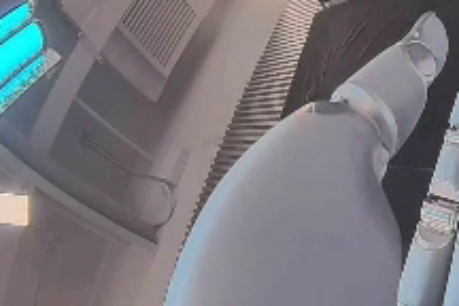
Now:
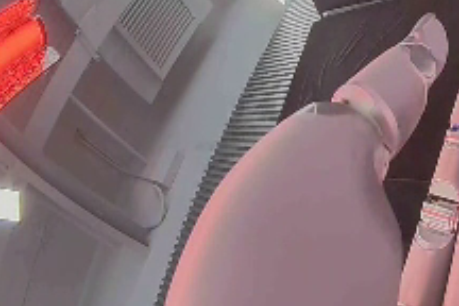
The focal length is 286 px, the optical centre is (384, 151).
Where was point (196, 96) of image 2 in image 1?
[200, 93]
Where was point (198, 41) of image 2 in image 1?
[201, 37]
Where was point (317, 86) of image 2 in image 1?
[320, 77]
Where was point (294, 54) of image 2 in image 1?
[296, 46]
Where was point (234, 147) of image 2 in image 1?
[240, 141]
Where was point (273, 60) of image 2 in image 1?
[275, 53]
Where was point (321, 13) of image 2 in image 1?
[323, 4]
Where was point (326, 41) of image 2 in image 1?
[328, 32]
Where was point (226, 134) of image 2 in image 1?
[231, 129]
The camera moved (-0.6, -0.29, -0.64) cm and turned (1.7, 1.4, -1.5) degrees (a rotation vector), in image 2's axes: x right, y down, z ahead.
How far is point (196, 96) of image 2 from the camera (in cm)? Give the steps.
In image 1: (200, 93)
Lens distortion: too large to triangulate
Depth: about 147.1 cm
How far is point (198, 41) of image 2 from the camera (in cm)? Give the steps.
In image 1: (201, 37)
Lens distortion: too large to triangulate
Depth: about 155.4 cm
